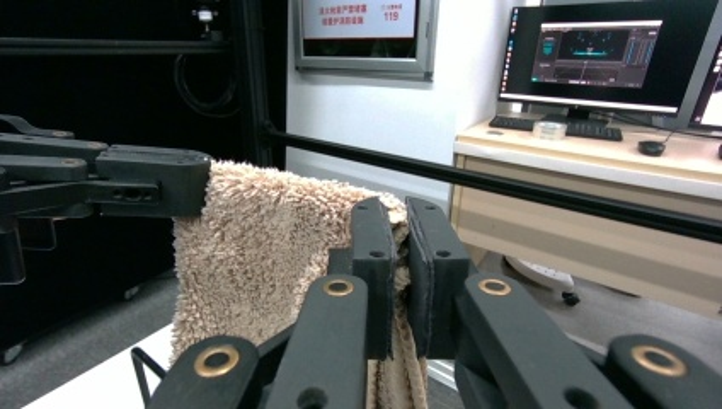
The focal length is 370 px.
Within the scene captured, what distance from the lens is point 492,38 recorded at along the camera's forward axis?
1.341 m

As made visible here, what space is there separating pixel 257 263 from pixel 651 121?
1635mm

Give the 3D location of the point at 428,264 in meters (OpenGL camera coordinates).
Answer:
(0.014, -0.013, -0.078)

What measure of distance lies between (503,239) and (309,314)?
1394mm

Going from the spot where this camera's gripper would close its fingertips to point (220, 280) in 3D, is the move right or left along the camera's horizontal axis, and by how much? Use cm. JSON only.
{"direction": "left", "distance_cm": 7.2}

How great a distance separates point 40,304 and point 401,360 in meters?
1.682

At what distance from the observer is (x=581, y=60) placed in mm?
1344

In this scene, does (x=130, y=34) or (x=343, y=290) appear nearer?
(x=343, y=290)

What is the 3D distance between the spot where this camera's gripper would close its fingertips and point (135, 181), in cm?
10.3

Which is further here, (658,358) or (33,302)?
(33,302)

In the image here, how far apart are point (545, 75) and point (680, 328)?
1.127m

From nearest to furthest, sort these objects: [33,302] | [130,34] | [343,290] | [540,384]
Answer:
[540,384], [343,290], [130,34], [33,302]

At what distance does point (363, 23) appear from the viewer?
1.321m

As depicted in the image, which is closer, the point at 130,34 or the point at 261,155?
the point at 130,34

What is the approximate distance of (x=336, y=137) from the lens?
1.566m

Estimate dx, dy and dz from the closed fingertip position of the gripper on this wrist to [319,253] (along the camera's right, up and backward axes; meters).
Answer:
(-0.025, -0.013, -0.038)

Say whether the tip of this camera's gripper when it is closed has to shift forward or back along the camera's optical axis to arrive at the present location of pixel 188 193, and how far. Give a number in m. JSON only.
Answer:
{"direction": "forward", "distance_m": 0.039}

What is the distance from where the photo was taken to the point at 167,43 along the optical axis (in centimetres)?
116.5

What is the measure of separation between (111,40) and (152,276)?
1006 mm

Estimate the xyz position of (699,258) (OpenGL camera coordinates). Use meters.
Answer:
(0.940, -0.150, -1.020)

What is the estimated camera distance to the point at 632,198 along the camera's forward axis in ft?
3.376

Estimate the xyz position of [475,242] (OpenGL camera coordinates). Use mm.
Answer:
(442, -148, -1415)

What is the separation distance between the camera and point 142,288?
1.663m

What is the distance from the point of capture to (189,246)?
163 millimetres

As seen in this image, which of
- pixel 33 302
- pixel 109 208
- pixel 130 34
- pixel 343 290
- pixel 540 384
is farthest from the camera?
pixel 33 302

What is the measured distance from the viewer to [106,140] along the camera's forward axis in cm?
118.0

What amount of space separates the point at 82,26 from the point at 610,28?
5.516ft
